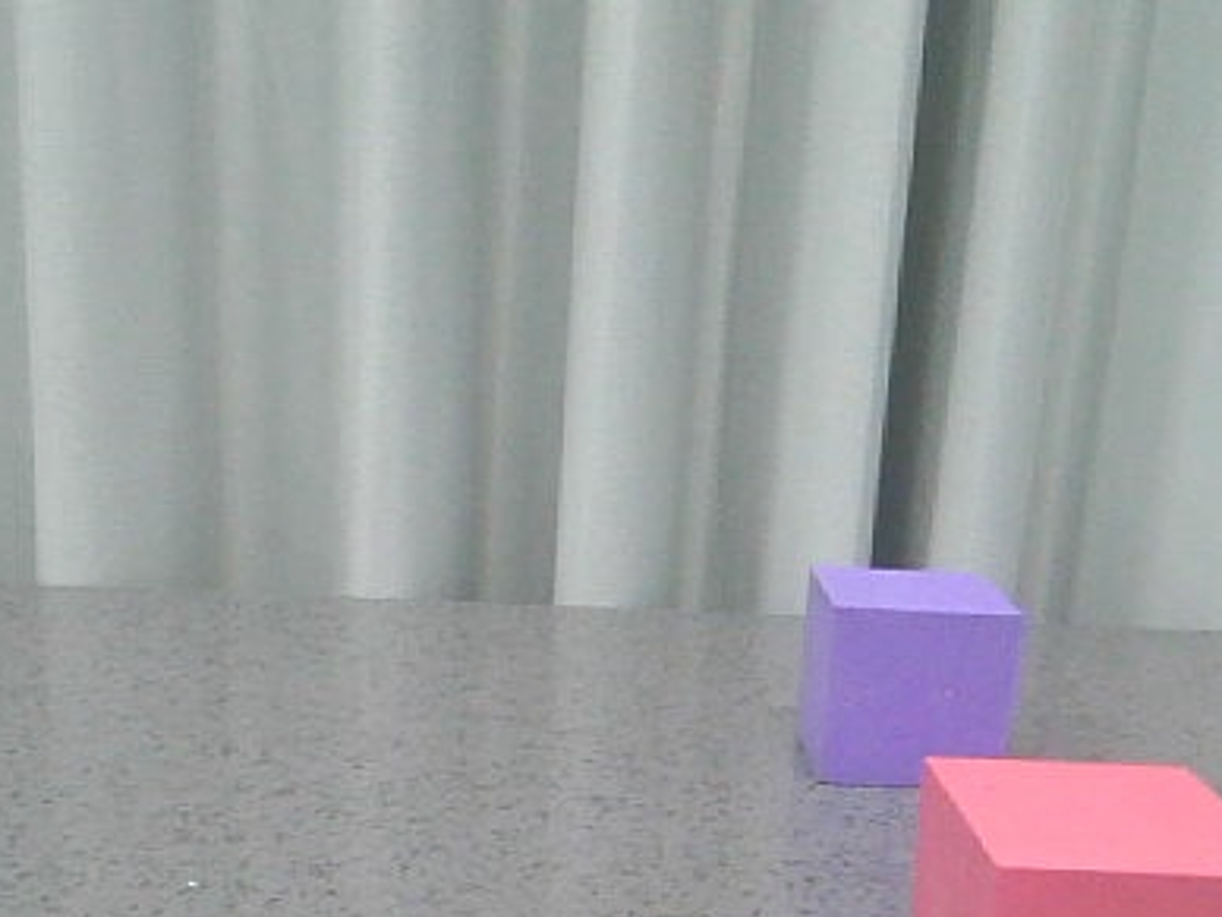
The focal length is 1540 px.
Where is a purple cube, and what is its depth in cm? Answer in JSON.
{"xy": [911, 653], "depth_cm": 49.1}
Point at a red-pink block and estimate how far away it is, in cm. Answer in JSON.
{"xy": [1107, 915], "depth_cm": 29.3}
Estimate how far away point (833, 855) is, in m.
0.45
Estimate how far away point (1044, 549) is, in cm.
75.7
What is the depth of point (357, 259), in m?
0.68
